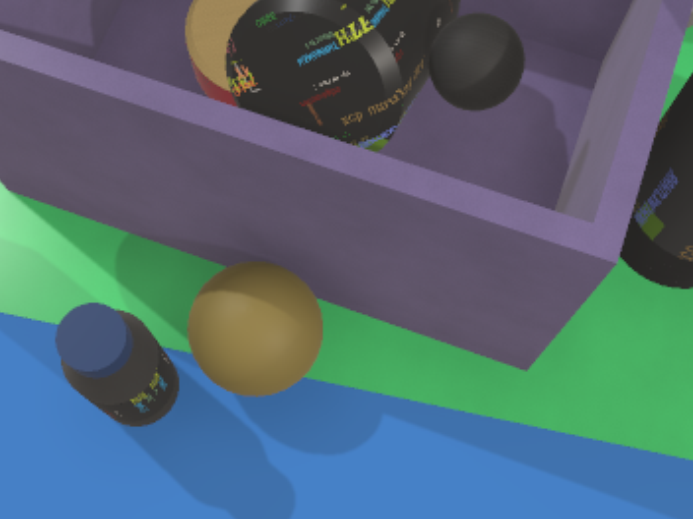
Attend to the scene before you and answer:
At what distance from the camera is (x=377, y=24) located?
399 mm

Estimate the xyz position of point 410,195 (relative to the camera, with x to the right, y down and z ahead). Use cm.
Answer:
(2.3, -2.3, 34.7)

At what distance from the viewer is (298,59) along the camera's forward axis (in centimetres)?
41.1

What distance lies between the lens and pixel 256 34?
41.0cm

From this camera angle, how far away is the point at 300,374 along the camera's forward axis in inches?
18.03

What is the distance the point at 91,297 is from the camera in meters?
0.510

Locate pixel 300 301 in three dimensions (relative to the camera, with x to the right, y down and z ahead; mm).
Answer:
(-22, 20, 451)

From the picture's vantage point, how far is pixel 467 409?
491 mm

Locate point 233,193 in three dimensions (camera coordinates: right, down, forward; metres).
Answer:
(-0.048, -0.028, 0.409)

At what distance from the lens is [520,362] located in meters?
0.488

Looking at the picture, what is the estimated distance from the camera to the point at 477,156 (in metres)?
0.536

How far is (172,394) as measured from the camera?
1.575ft
